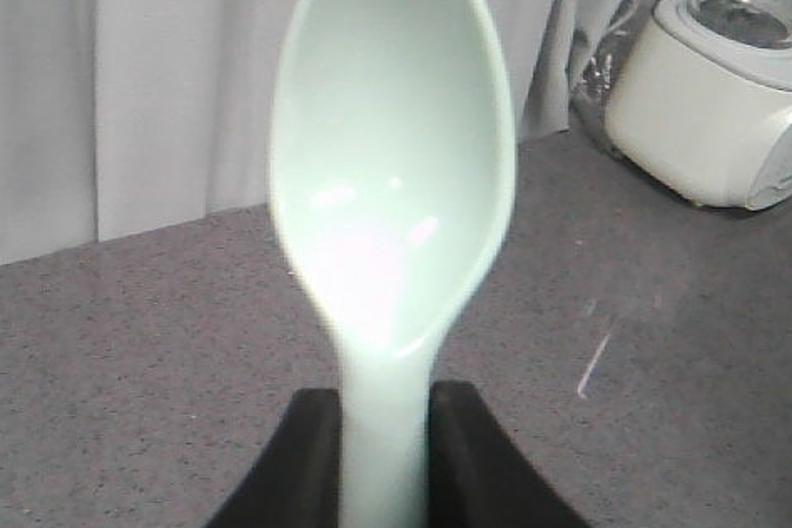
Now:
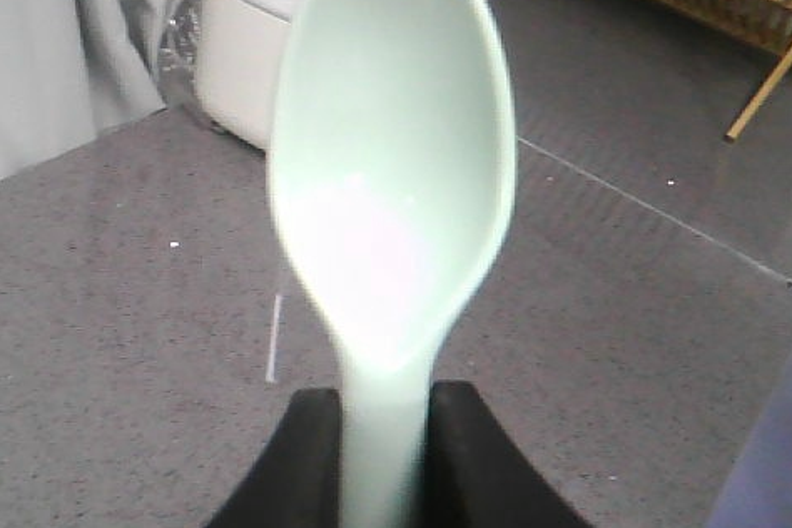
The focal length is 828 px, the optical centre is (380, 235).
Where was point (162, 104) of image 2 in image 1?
[566, 126]
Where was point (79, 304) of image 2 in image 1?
[505, 274]
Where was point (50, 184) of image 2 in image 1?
hidden
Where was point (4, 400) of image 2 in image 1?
[452, 332]
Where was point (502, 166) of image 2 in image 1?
moved
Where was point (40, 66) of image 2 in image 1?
hidden
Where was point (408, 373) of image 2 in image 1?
moved
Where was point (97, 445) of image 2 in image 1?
[526, 387]
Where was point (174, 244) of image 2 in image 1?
[579, 245]
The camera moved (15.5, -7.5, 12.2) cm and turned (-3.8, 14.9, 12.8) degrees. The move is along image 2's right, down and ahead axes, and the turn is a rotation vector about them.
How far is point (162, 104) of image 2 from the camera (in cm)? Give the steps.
Match in image 1: (566, 126)
Lens distortion: small
Corrected for the turn = (566, 126) rotated by (3.8, -14.9, -12.8) degrees = (316, 58)
Shift in x = 316 - 162 = 154 px
Pixels from centre = 316 - 380 = -64 px
Depth = (focal length × move right - pixels from centre × move ahead) / shift = (828 × 15.5 - (-64) × 12.2) / 154 = (12834 - (-780.8)) / 154 = 13614.8 / 154 = 88.4 cm
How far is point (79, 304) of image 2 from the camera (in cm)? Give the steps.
Match in image 1: (505, 274)
Lens distortion: small
Corrected for the turn = (505, 274) rotated by (3.8, -14.9, -12.8) degrees = (289, 215)
Shift in x = 289 - 79 = 210 px
Pixels from centre = 289 - 380 = -91 px
Depth = (focal length × move right - pixels from centre × move ahead) / shift = (828 × 15.5 - (-91) × 12.2) / 210 = (12834 - (-1110.2)) / 210 = 13944.2 / 210 = 66.4 cm
